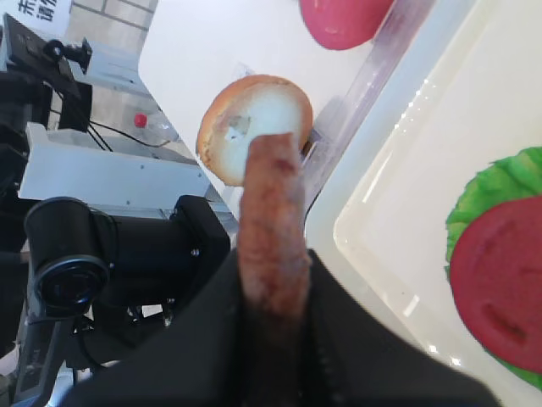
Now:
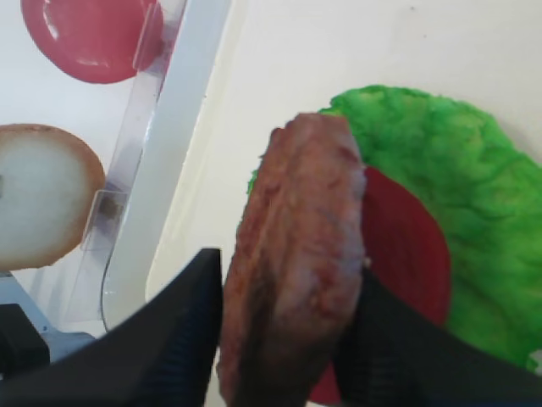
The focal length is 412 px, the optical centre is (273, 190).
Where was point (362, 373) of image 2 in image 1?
on the gripper
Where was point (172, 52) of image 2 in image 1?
[412, 38]
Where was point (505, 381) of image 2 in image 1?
on the gripper
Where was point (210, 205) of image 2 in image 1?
[412, 175]
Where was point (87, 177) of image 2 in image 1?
[302, 124]
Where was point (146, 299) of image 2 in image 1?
[334, 233]
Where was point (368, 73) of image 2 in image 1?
out of view
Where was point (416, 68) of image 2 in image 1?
out of view
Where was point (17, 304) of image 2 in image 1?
[204, 200]
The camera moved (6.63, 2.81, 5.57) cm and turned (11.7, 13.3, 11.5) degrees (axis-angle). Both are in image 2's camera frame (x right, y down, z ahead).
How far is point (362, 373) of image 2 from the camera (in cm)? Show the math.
Same point in image 1: it moves with the camera, so can't triangulate
Depth by eye ≈ 8.2 cm
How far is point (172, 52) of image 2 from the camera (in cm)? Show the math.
Same point in image 1: (412, 38)
Lens distortion: small
Corrected for the turn = (412, 38) rotated by (-11.7, -13.3, -11.5) degrees = (286, 119)
Parallax in x = 286 - 172 = 114 px
Pixels from centre = 286 - 273 = 13 px
Depth = (focal length · move right - pixels from centre · move ahead) / parallax = (412 · 6.63 - 13 · 5.57) / 114 = (2731.56 - 72.41) / 114 = 2659.15 / 114 = 23.3 cm
